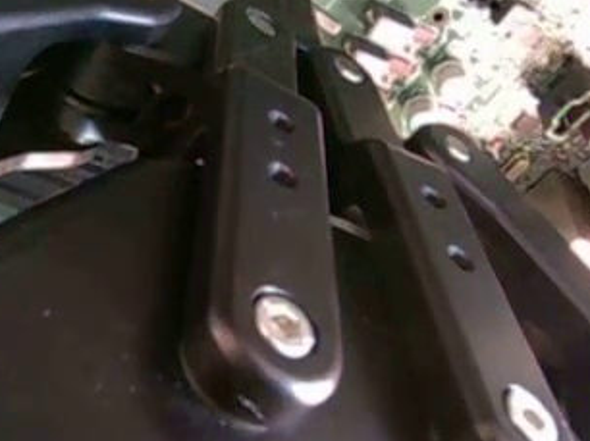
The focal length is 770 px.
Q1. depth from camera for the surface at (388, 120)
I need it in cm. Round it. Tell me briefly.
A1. Seen from the camera, the surface at (388, 120) lies at a depth of 12 centimeters.

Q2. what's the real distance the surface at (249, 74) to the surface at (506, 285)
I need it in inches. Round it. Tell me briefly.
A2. The surface at (506, 285) lies at a distance from the surface at (249, 74) of about 2 inches.

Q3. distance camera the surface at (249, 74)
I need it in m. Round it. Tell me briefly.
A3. The surface at (249, 74) is at a depth of 0.10 meters.

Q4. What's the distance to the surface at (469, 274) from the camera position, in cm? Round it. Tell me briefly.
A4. From where the picture was taken, the surface at (469, 274) is about 9 centimeters away.

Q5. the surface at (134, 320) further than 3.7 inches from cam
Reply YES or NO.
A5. NO

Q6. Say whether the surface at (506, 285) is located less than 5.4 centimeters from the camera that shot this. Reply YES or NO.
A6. NO

